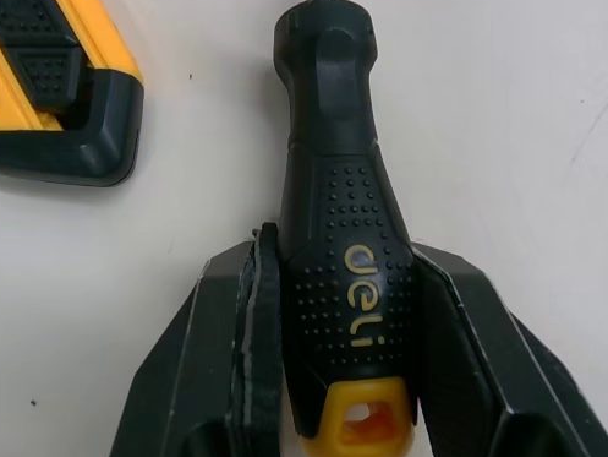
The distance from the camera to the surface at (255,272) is 7.9 centimeters.
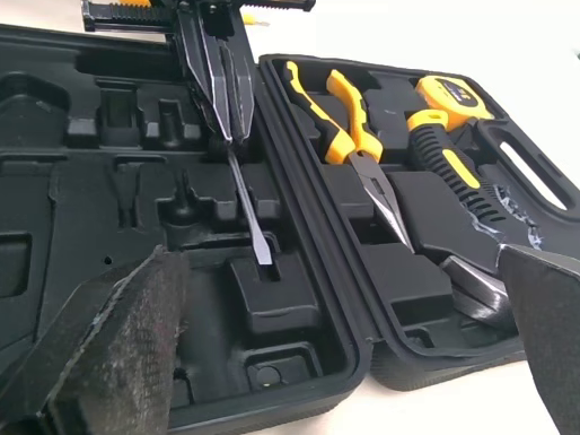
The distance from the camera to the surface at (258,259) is 18.9 centimeters.
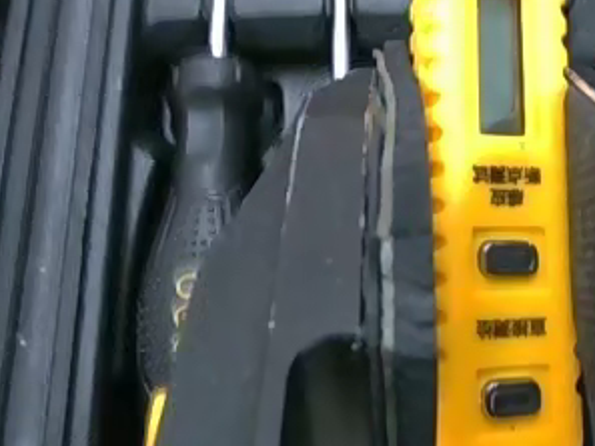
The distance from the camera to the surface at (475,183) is 8.2 centimeters.
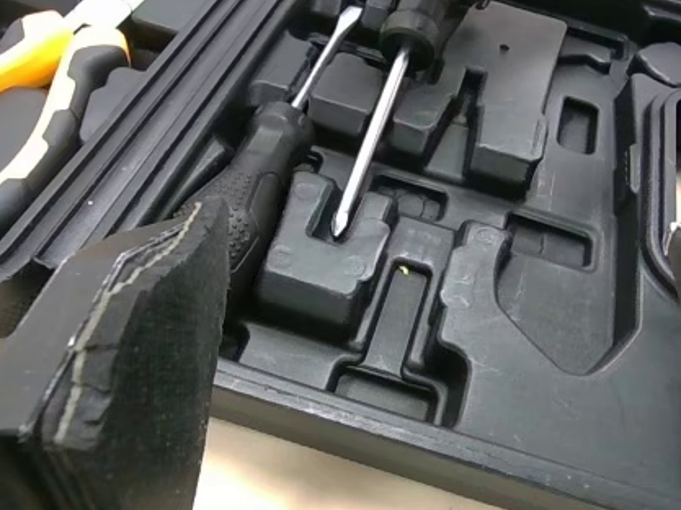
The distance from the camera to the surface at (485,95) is 22.2 centimeters.
